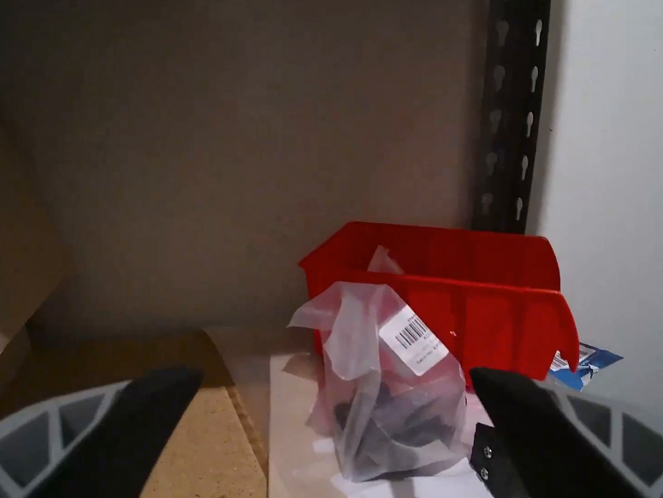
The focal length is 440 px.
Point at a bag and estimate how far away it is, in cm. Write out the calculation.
Position in the image: (395, 387)
Edge pixels: (353, 283), (419, 472)
Apparent size = √((419 - 353)² + (472 - 283)²) = 200 px
Actual size ≈ 9.7 cm
Distance = focal length × actual size / apparent size = 440 × 9.7 / 200 = 21.3 cm
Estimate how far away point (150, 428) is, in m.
0.09
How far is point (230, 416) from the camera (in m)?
0.31
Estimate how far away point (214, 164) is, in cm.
37.9
